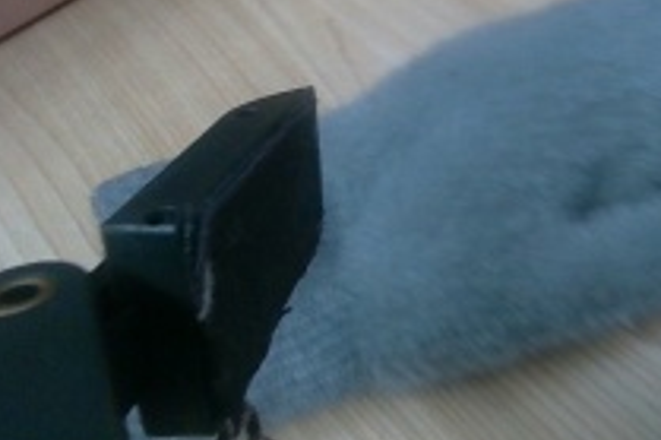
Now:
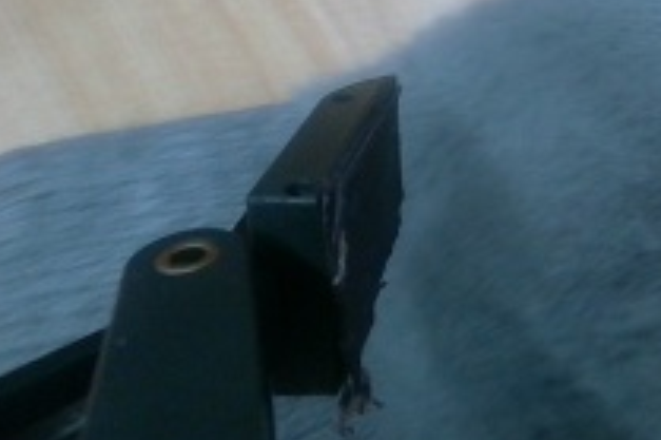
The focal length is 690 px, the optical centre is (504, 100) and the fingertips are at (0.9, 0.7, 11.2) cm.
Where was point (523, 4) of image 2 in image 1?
[440, 55]
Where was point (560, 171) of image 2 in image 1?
[466, 171]
